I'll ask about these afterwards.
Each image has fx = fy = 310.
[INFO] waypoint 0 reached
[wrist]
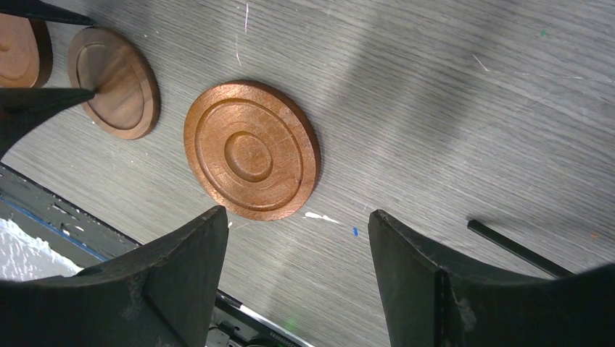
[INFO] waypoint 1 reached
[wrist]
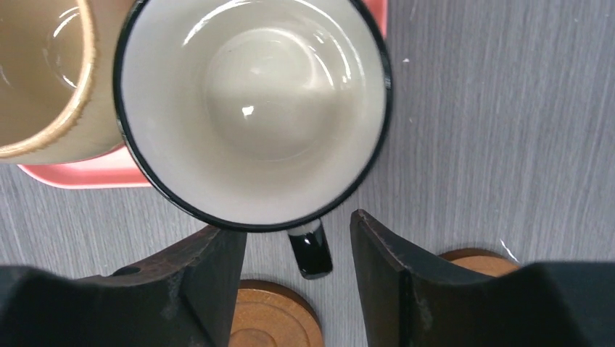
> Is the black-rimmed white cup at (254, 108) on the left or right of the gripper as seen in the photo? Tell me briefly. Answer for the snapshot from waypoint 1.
Left.
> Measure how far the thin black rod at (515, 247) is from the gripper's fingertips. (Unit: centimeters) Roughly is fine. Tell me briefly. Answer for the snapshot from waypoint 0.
It's 13 centimeters.
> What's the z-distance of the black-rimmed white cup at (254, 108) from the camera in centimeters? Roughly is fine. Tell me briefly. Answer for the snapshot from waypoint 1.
About 12 centimeters.
